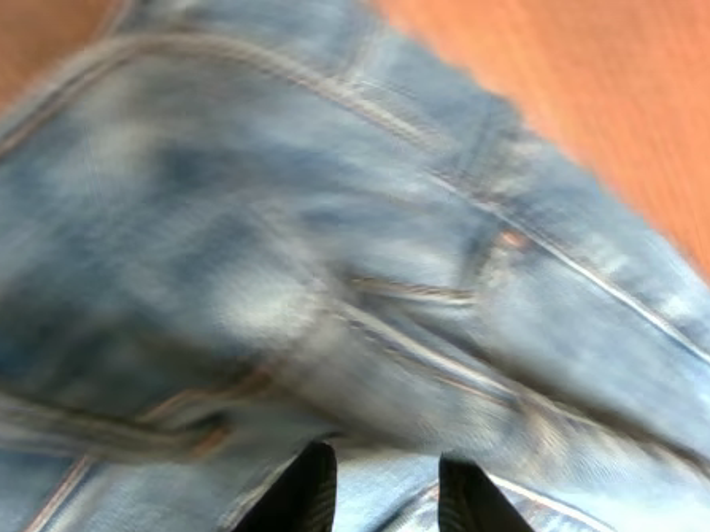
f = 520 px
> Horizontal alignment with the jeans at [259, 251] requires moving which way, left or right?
left
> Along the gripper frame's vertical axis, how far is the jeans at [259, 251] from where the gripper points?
2.1 centimetres up
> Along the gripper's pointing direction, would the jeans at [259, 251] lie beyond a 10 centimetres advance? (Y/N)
N
